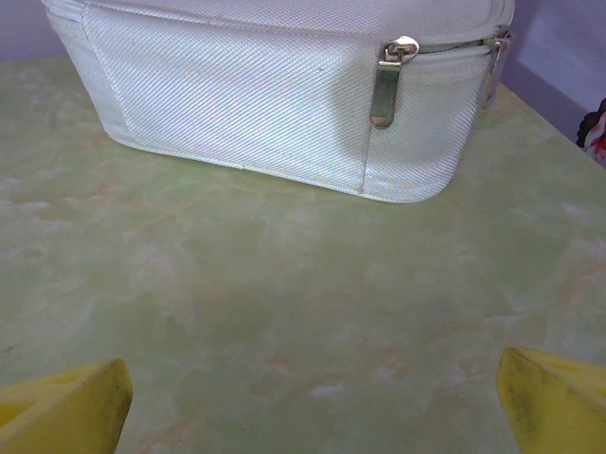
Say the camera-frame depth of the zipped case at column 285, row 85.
approx. 18.3 cm

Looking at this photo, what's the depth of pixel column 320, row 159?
approx. 21.0 cm

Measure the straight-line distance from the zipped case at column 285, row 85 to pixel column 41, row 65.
approx. 29.8 cm

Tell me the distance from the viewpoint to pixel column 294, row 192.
approx. 22.5 cm

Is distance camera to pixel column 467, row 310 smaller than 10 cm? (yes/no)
no

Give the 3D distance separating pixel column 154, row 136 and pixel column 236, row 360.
approx. 15.9 cm

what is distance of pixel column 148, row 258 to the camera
approx. 19.4 cm

